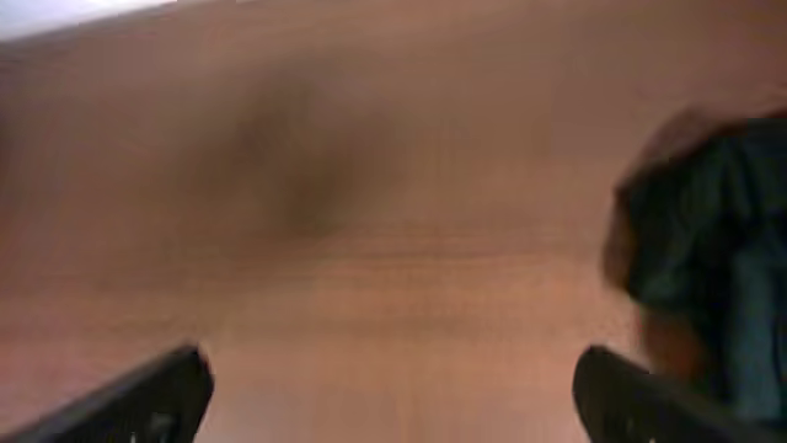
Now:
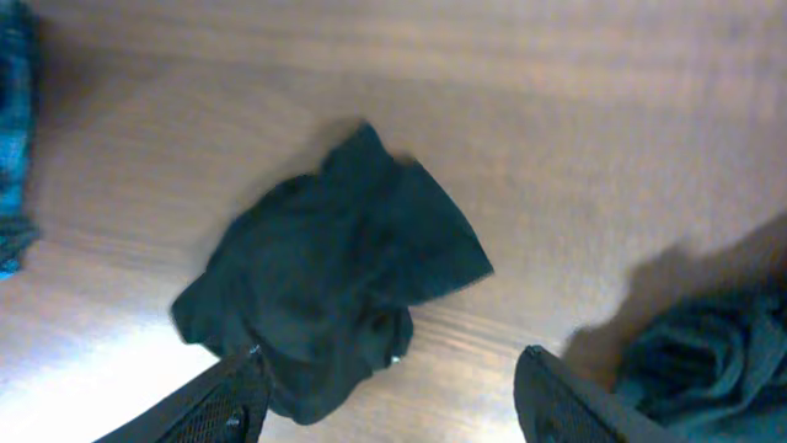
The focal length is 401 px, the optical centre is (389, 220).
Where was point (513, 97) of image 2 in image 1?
[369, 55]
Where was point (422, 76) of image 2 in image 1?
[291, 62]
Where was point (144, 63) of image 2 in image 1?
[51, 117]
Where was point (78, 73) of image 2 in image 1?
out of view
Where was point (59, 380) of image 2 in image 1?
out of view
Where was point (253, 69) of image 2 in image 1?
[147, 96]
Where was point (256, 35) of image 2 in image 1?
[149, 70]
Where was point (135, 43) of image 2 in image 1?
[44, 104]
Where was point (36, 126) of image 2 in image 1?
out of view
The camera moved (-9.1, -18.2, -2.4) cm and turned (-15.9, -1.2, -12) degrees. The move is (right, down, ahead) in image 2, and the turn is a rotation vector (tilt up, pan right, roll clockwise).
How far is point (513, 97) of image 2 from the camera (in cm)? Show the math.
Match in image 1: (369, 55)
Lens distortion: small
With the camera's turn undone = (369, 55) rotated by (15.9, 1.2, 12) degrees = (429, -95)
Disparity in y = -95 - 97 = -192 px
Pixels from centre = -95 - 220 = -315 px
Depth = (focal length · move down - pixels from centre · move ahead) / disparity = (401 · (-18.2) - (-315) · (-2.4)) / (-192) = (-7298.2 - 756) / (-192) = -8054.2 / (-192) = 41.9 cm
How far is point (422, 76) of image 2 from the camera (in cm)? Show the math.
Match in image 1: (291, 62)
Lens distortion: small
With the camera's turn undone = (291, 62) rotated by (15.9, 1.2, 12) degrees = (337, -105)
Disparity in y = -105 - 76 = -181 px
Pixels from centre = -105 - 220 = -325 px
Depth = (focal length · move down - pixels from centre · move ahead) / disparity = (401 · (-18.2) - (-325) · (-2.4)) / (-181) = (-7298.2 - 780) / (-181) = -8078.2 / (-181) = 44.6 cm
